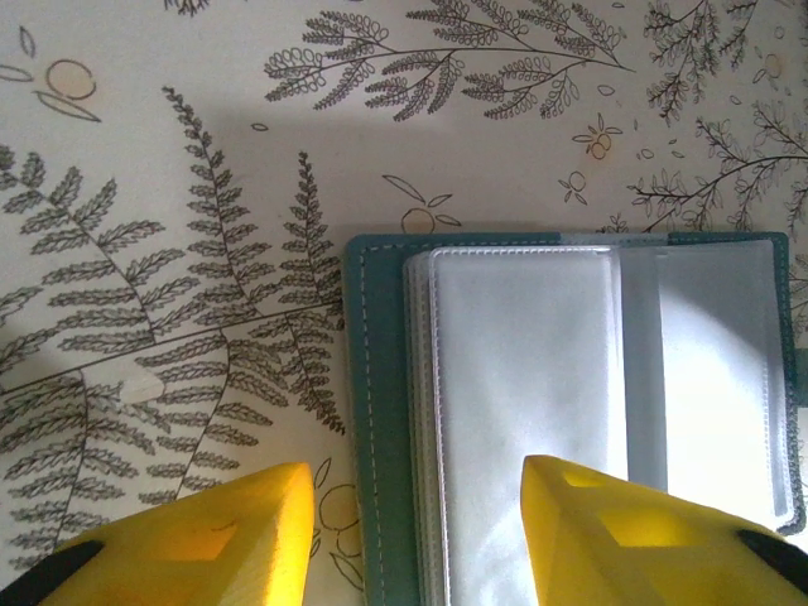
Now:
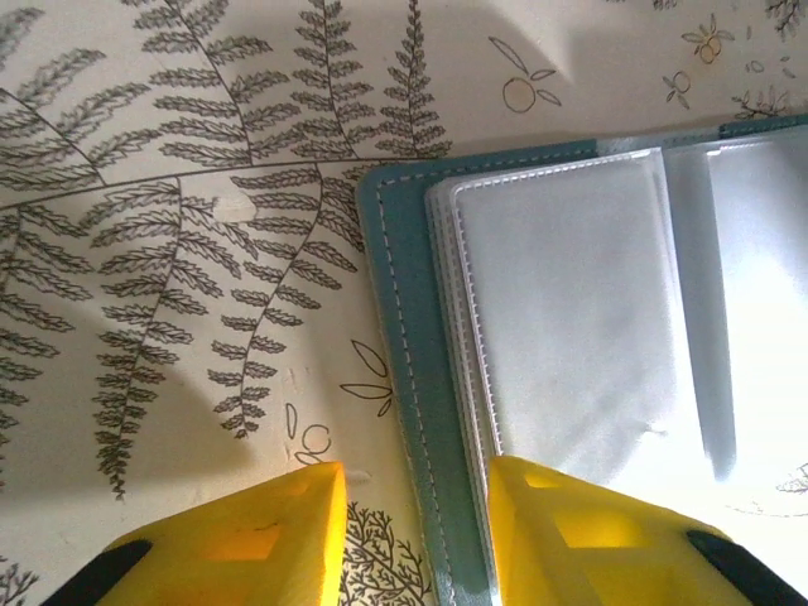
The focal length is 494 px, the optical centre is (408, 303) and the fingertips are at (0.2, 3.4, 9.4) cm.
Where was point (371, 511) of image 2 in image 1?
out of view
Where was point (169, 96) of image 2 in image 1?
[64, 293]
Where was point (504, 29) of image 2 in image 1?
[396, 165]
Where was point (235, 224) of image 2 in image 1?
[144, 403]
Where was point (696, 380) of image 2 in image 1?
[630, 456]
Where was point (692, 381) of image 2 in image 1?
[626, 457]
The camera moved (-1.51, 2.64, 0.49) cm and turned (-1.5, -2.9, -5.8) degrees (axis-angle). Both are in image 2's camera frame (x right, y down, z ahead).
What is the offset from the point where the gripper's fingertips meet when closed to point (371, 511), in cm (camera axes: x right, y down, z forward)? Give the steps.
Match in image 1: out of view, so can't triangulate
Depth ≈ 10.3 cm
Right of the camera = (x - centre x) * depth / focal length = (371 - 408) * 10.3 / 494 = -0.8 cm
Down from the camera = (y - centre y) * depth / focal length = (511 - 303) * 10.3 / 494 = 4.3 cm
From the fingertips = (right, down, depth) - fingertips = (-0.8, 4.3, 10.3) - (0.2, 3.4, 9.4) = (-1.0, 0.9, 0.9) cm
Between the fingers? maybe
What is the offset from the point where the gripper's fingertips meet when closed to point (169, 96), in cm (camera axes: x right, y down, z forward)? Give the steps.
Match in image 1: (64, 293)
Lens distortion: small
Corrected for the turn = (64, 293) rotated by (1.5, 2.9, 5.8) degrees = (103, 248)
Parallax in y = 248 - 96 = 152 px
Pixels from centre = 248 - 303 = -55 px
Depth = (focal length * move down - pixels from centre * move ahead) / parallax = (494 * 2.64 - (-55) * 0.49) / 152 = (1304.16 - (-26.95)) / 152 = 1331.11 / 152 = 8.8 cm
Right of the camera = (x - centre x) * depth / focal length = (169 - 408) * 8.8 / 494 = -4.3 cm
Down from the camera = (y - centre y) * depth / focal length = (96 - 303) * 8.8 / 494 = -3.7 cm
From the fingertips = (right, down, depth) - fingertips = (-4.3, -3.7, 8.8) - (0.2, 3.4, 9.4) = (-4.5, -7.1, -0.6) cm
Between the fingers? no
